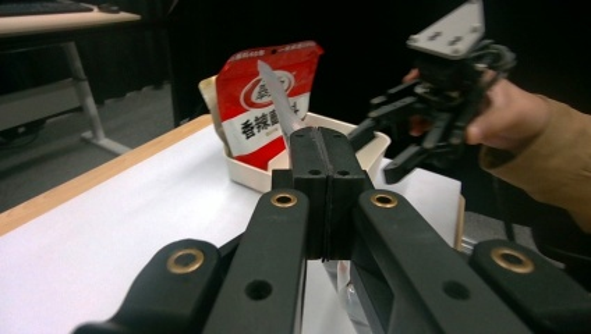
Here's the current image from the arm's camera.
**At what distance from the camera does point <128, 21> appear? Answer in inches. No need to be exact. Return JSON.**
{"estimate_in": 49}

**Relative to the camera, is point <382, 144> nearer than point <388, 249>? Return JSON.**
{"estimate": false}

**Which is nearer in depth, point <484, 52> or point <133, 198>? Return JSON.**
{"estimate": "point <484, 52>"}

